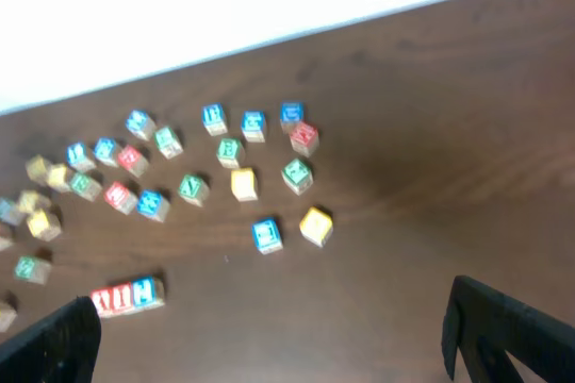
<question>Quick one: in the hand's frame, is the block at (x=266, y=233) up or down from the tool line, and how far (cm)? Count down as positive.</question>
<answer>16.2</answer>
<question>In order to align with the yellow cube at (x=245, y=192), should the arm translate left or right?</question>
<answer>left</answer>
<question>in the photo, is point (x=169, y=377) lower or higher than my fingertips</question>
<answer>lower</answer>
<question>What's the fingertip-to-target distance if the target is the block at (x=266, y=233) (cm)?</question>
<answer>34.6</answer>
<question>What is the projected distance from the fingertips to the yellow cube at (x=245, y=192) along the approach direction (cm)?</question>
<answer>35.7</answer>
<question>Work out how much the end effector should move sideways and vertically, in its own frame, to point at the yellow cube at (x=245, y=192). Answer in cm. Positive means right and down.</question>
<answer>(-2.5, 12.8)</answer>
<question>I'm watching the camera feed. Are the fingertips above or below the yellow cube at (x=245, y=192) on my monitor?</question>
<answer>below</answer>
